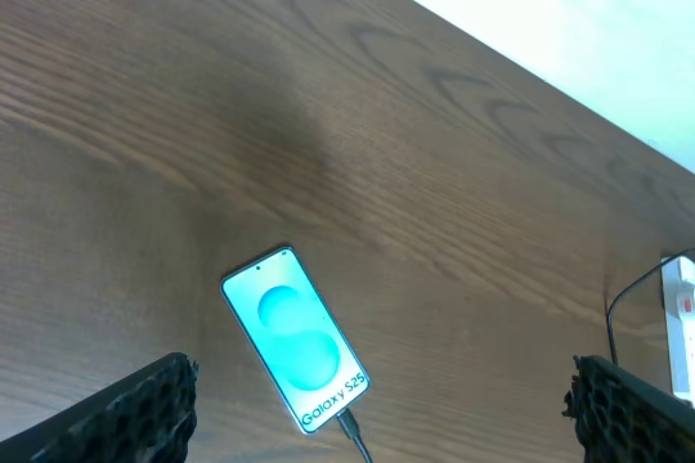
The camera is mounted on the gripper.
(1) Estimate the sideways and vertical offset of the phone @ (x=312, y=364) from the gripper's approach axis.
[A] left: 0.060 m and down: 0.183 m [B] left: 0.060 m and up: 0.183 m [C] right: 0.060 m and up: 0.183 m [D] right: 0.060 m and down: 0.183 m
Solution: A
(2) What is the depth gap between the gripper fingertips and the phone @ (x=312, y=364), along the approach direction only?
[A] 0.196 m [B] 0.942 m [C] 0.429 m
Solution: A
